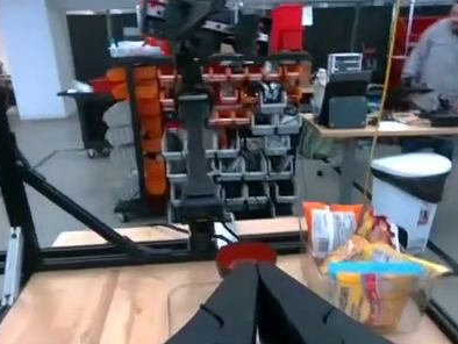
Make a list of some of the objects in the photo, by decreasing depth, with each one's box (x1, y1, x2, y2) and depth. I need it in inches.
- orange storage bin: [144, 156, 166, 195], 110.8 in
- orange storage bin: [141, 138, 162, 155], 108.8 in
- orange storage bin: [141, 116, 163, 141], 106.1 in
- orange storage bin: [137, 99, 162, 117], 103.8 in
- gray storage bin: [271, 179, 298, 203], 97.9 in
- gray storage bin: [269, 155, 294, 180], 94.7 in
- gray storage bin: [275, 114, 302, 135], 89.9 in
- gray storage bin: [250, 114, 279, 136], 89.8 in
- gray storage bin: [258, 92, 287, 115], 87.6 in
- black computer monitor: [319, 71, 372, 127], 85.8 in
- white trash can: [371, 152, 452, 255], 82.2 in
- orange snack bag: [302, 201, 364, 237], 28.8 in
- clear plastic snack bin: [300, 206, 442, 334], 21.2 in

